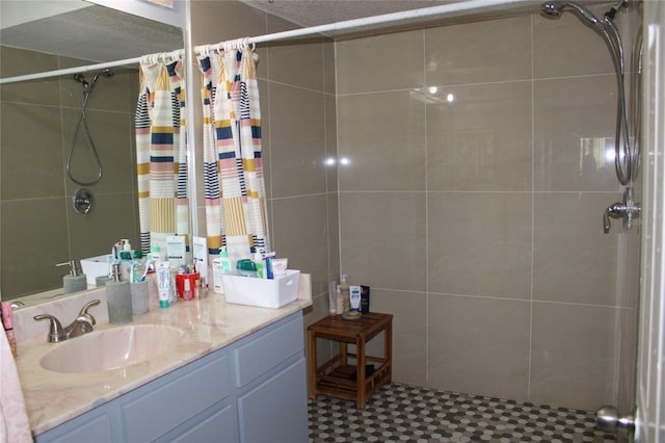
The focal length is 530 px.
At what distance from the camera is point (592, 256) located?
2.88 m

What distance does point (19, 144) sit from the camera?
168 cm

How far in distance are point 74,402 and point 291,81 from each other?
7.19 ft

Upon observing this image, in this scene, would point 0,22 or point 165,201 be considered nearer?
point 0,22

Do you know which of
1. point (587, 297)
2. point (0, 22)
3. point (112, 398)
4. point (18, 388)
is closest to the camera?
point (18, 388)

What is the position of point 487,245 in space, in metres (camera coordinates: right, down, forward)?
(0.92, 0.14, 3.12)

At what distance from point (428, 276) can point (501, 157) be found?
841mm

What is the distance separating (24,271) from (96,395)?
647 millimetres

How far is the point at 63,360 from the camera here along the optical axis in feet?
5.36

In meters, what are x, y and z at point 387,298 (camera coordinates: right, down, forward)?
(0.36, 0.51, 3.44)

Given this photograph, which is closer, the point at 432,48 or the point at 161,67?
the point at 161,67

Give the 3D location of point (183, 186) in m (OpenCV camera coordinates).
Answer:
(-0.67, -0.16, 2.36)

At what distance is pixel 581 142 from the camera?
2.86m

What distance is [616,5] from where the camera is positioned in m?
2.41

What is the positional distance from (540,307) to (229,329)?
197cm

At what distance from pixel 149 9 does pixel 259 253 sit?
1.11 meters

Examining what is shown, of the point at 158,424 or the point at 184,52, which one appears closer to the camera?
the point at 158,424

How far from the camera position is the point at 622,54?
8.02ft

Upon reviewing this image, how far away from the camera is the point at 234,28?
2.59 m

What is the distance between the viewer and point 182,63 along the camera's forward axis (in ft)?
7.59

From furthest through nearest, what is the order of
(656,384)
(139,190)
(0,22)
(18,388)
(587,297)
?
(587,297) > (139,190) > (0,22) > (18,388) > (656,384)

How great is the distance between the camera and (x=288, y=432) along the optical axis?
6.89 feet

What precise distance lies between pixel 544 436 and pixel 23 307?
2.49m
